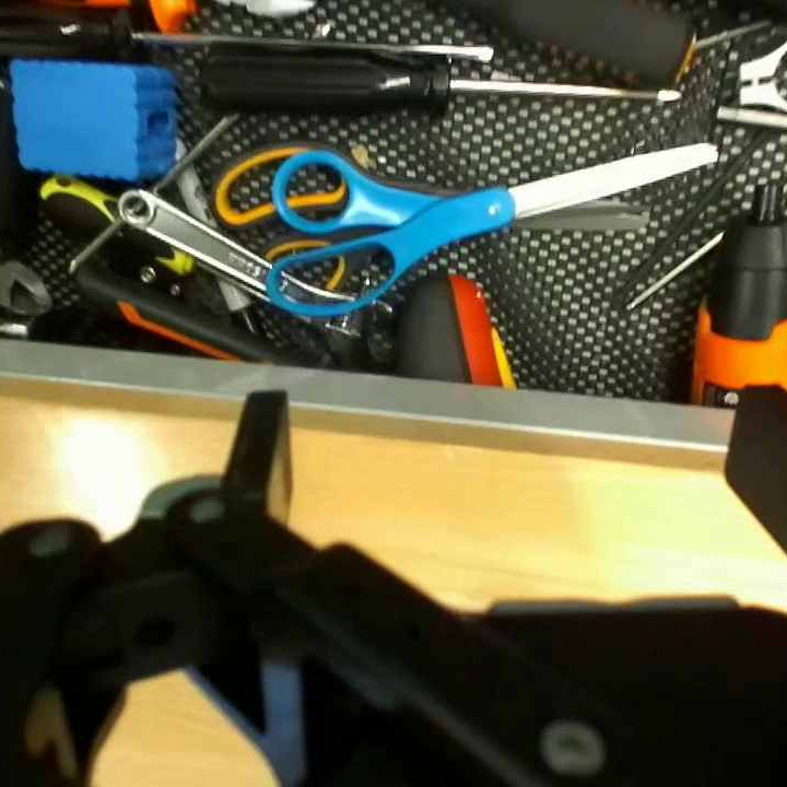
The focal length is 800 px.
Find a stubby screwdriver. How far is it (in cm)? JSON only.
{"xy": [250, 80], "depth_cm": 37.1}
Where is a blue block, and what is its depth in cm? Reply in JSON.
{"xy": [95, 107], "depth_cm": 36.3}
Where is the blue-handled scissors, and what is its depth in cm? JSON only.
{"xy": [431, 220], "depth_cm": 38.6}
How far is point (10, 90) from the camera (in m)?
0.383
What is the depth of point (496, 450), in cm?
28.8
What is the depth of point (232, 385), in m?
0.333
